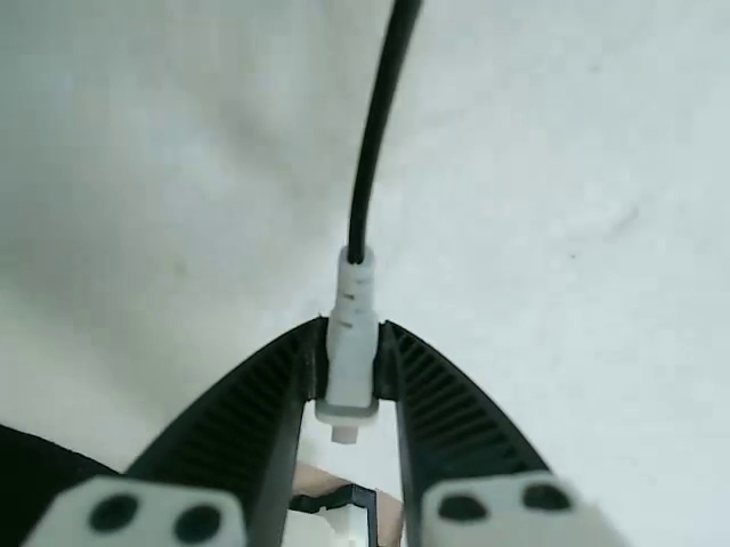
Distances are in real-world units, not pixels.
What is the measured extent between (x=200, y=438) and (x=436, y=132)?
87 millimetres

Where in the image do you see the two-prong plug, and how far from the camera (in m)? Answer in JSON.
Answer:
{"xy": [353, 300], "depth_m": 0.121}

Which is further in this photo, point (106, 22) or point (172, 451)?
point (106, 22)

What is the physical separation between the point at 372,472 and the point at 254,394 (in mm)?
140

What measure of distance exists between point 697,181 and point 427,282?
0.074 meters

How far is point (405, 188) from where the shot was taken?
0.139 meters

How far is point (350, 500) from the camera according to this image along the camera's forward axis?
9.06 inches

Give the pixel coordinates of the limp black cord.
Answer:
(376, 138)

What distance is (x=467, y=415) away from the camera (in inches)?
3.83

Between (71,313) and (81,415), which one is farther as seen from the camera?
(81,415)

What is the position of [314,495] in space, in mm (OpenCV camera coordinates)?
(-20, 106, 240)

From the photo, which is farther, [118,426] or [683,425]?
[118,426]

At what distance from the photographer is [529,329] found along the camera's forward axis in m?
0.167

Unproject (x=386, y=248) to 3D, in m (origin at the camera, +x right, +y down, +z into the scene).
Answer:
(0.008, -0.005, 0.152)

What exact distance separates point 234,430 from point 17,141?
0.346ft

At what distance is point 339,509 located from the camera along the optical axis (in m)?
0.232

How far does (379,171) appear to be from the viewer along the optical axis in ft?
0.449

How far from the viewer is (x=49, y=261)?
0.545 ft

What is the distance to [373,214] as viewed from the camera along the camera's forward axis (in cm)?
14.5
